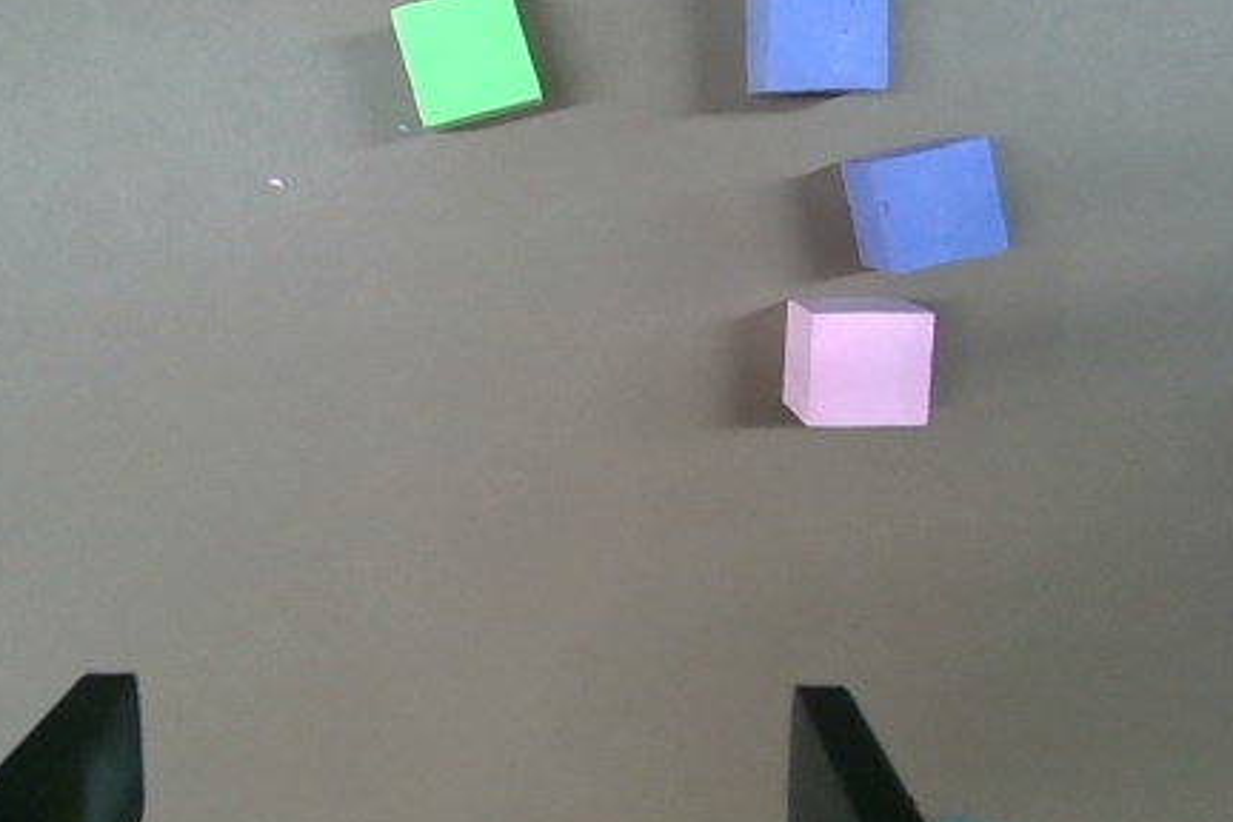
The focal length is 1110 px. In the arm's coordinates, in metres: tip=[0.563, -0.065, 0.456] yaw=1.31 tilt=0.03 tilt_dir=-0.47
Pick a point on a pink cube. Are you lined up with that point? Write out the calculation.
Pink cube: pixel (860, 352)
Spot straight below the gripper: (524, 337)
Gap right in the picture: about 0.172 m
Gap up in the picture: about -0.004 m
Picture right, in the arm's axes = (cos(yaw), sin(yaw)) = (cos(1.31), sin(1.31)) = (0.258, 0.966)
Picture up, in the arm's axes = (-sin(yaw), cos(yaw)) = (-0.966, 0.258)
Move = gap right * picture right + gap up * picture up = 0.172 * (0.258, 0.966) + (-0.004) * (-0.966, 0.258) = (0.048, 0.165) m
Target = tip + move = (0.563, -0.065) + (0.048, 0.165) = (0.611, 0.100) m
Distance to move = sqrt(0.048^2 + 0.165^2) = 0.172 m
Lined up (within 0.02 m)? 0.172 >= 0.02, so no
